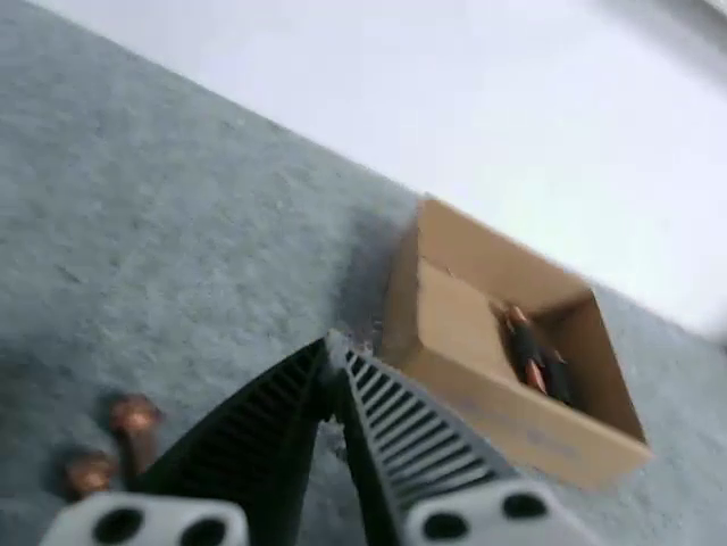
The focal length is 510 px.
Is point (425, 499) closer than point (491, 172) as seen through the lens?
Yes

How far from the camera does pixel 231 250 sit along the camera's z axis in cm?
31.2

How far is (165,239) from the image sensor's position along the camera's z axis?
29.3 centimetres

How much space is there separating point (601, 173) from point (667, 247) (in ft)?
0.41

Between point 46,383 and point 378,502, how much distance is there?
18.2cm

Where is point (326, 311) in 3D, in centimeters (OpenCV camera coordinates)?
(-2.2, 2.3, 31.4)

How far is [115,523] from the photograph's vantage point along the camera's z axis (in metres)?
0.07

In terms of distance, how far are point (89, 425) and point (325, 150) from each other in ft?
1.02

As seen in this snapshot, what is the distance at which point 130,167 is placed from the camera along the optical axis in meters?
0.32

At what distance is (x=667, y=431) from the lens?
39.4cm

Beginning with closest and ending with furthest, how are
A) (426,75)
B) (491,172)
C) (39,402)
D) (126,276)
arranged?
1. (39,402)
2. (126,276)
3. (426,75)
4. (491,172)

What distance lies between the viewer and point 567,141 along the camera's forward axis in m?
0.46

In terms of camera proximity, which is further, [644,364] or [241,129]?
[644,364]

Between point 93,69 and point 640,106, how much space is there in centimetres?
44.1

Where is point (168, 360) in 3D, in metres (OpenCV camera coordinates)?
(-0.091, 0.041, 0.241)

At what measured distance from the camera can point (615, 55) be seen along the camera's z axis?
417mm

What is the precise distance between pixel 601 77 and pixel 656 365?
0.26 meters

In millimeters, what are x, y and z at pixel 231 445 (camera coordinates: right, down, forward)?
(-24, 31, 92)

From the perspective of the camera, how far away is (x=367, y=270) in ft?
1.19

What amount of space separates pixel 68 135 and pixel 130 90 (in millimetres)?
82

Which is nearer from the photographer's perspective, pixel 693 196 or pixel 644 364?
pixel 644 364

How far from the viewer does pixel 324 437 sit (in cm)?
25.1

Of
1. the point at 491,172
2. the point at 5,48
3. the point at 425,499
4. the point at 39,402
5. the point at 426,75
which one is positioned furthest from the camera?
the point at 491,172
